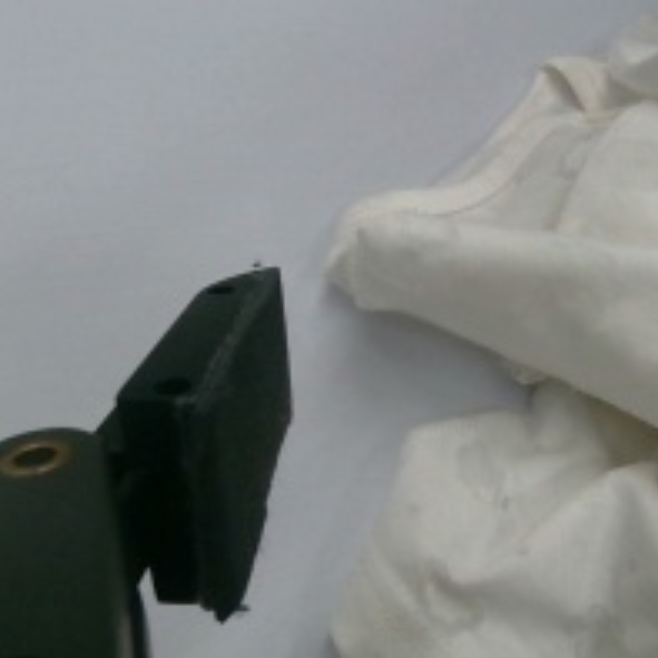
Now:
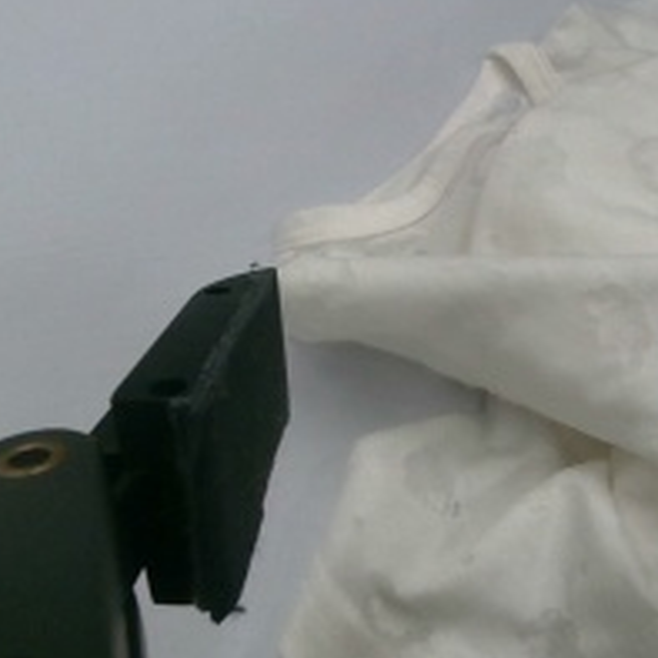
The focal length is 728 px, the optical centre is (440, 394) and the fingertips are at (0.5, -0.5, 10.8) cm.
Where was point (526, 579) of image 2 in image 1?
[575, 573]
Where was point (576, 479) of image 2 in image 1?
[627, 478]
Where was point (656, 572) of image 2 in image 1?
out of view
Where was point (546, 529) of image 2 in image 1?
[596, 526]
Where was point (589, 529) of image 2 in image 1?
[641, 527]
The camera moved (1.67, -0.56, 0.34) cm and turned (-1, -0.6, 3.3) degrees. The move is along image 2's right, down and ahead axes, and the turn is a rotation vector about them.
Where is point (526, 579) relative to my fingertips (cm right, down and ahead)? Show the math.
Same point in image 1: (575, 573)
Lens distortion: small
Corrected for the turn = (575, 573) rotated by (1, 0.6, -3.3) degrees = (592, 552)
Disparity in x = 592 − 526 = 66 px
Pixels from centre = 592 − 440 = 152 px
Depth = (focal length × move right − pixels from centre × move ahead) ÷ disparity = (728 × 1.67 − 152 × 0.34) ÷ 66 = (1215.76 − 51.68) ÷ 66 = 1164.08 ÷ 66 = 17.6 cm
Right of the camera = (x − centre x) × depth ÷ focal length = (526 − 440) × 17.6 ÷ 728 = 2.1 cm
Down from the camera = (y − centre y) × depth ÷ focal length = (579 − 394) × 17.6 ÷ 728 = 4.5 cm
Offset = (right, down, depth) − fingertips = (2.1, 4.5, 17.6) − (0.5, -0.5, 10.8) = (1.6, 5.0, 6.8) cm
Between the fingers? no
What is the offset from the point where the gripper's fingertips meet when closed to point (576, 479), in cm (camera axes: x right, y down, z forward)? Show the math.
Same point in image 1: (627, 478)
Lens distortion: small
Corrected for the turn = (627, 478) rotated by (1, 0.6, -3.3) degrees = (639, 454)
Disparity in x = 639 − 576 = 63 px
Pixels from centre = 639 − 440 = 199 px
Depth = (focal length × move right − pixels from centre × move ahead) ÷ disparity = (728 × 1.67 − 199 × 0.34) ÷ 63 = (1215.76 − 67.66) ÷ 63 = 1148.1 ÷ 63 = 18.2 cm
Right of the camera = (x − centre x) × depth ÷ focal length = (576 − 440) × 18.2 ÷ 728 = 3.4 cm
Down from the camera = (y − centre y) × depth ÷ focal length = (479 − 394) × 18.2 ÷ 728 = 2.1 cm
Offset = (right, down, depth) − fingertips = (3.4, 2.1, 18.2) − (0.5, -0.5, 10.8) = (2.9, 2.6, 7.4) cm
Between the fingers? no
